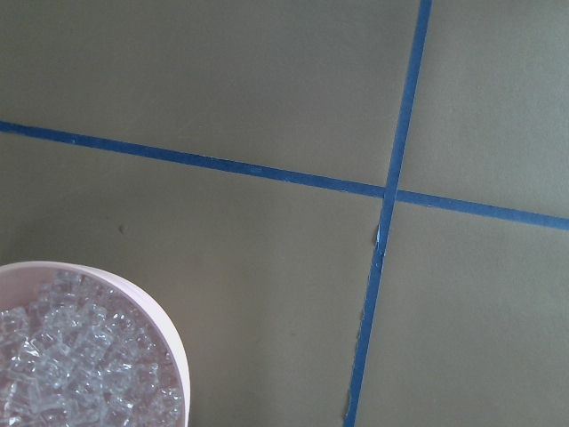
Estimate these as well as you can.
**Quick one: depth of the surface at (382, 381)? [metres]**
~0.374 metres

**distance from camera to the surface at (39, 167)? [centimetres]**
~37.9 centimetres

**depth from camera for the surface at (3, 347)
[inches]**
~13.3 inches

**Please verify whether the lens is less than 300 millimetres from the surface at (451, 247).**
no

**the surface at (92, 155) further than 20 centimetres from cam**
yes

